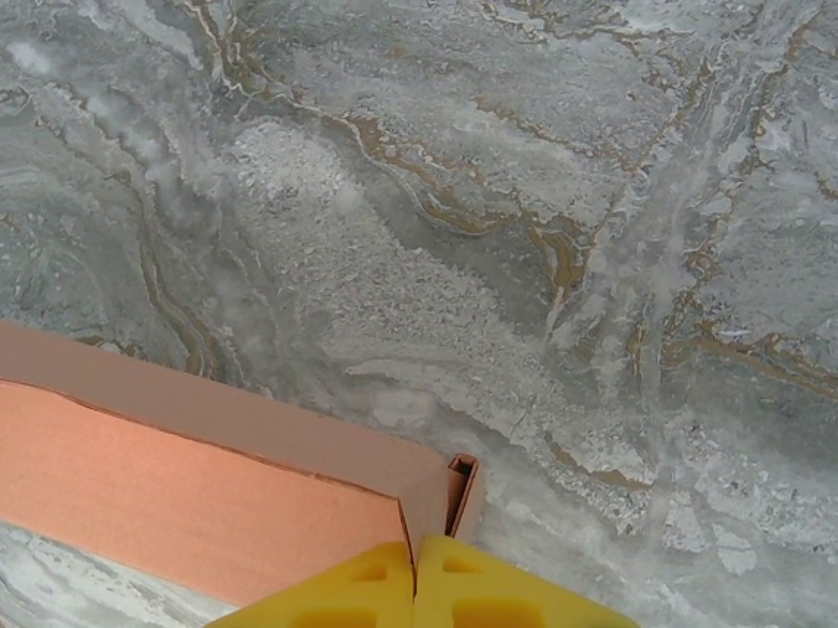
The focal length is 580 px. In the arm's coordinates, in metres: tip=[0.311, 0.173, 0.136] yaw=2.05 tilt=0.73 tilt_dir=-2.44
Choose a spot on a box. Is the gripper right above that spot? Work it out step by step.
Box: pixel (231, 492)
Spot straight below the gripper: (477, 535)
Error right in the image ≈ -0.043 m
Error up in the image ≈ 0.013 m
Image right, in the arm's axes = (cos(yaw), sin(yaw)) = (cos(2.05), sin(2.05)) = (-0.461, 0.887)
Image up, in the arm's axes = (-sin(yaw), cos(yaw)) = (-0.887, -0.461)
Move = error right × image right + error up × image up = -0.043 × (-0.461, 0.887) + 0.013 × (-0.887, -0.461) = (0.008, -0.044) m
New position = tip + move = (0.311, 0.173) + (0.008, -0.044) = (0.319, 0.129) m
Length of the move = √(0.008² + (-0.044)²) = 0.045 m
Lined up (within 0.02 m)? 0.045 ≥ 0.02, so no
